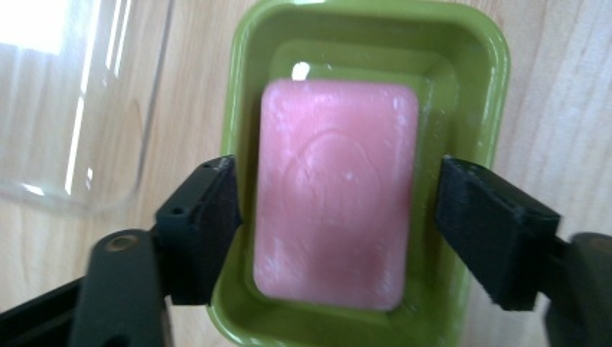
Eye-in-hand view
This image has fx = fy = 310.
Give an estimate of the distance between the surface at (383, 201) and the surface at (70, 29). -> Going straight from the surface at (383, 201) to the surface at (70, 29) covers 17.6 cm.
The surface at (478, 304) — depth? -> The surface at (478, 304) is at a depth of 14.0 cm.
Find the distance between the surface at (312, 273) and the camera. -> From where the picture was taken, the surface at (312, 273) is about 10.6 cm away.
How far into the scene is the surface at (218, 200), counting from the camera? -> The distance from the camera to the surface at (218, 200) is 8.2 cm.
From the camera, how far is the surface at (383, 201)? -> The distance from the camera to the surface at (383, 201) is 10.1 cm.
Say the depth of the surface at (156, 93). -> Seen from the camera, the surface at (156, 93) lies at a depth of 15.4 cm.
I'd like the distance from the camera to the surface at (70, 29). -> Seen from the camera, the surface at (70, 29) lies at a depth of 15.8 cm.
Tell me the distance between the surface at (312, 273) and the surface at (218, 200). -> The surface at (218, 200) lies at a distance from the surface at (312, 273) of about 4.4 cm.
